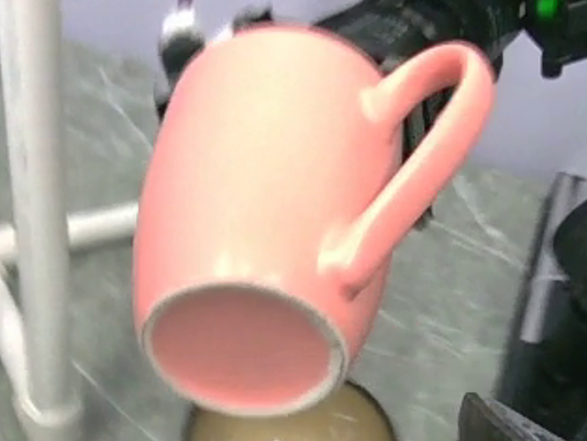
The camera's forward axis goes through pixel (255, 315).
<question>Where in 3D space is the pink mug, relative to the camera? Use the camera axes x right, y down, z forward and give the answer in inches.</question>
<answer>(0.3, -1.1, 8.3)</answer>
